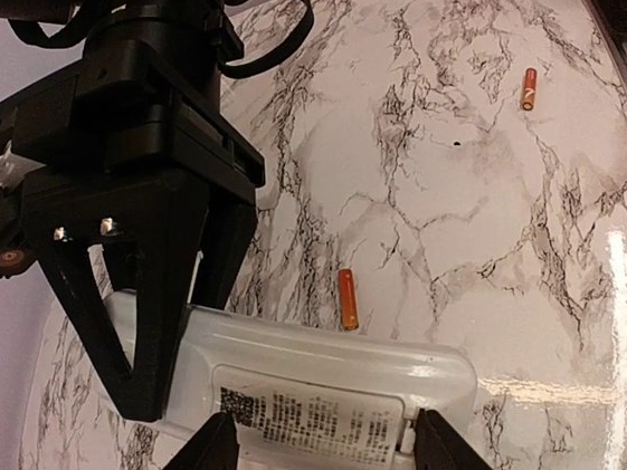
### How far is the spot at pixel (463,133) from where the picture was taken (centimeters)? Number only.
27.8

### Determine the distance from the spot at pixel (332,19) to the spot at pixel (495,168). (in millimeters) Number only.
323

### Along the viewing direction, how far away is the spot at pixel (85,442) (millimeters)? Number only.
328

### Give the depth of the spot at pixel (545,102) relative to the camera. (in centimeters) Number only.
25.3

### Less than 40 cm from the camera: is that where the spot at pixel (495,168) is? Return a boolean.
True

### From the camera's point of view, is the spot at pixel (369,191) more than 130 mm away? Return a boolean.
True

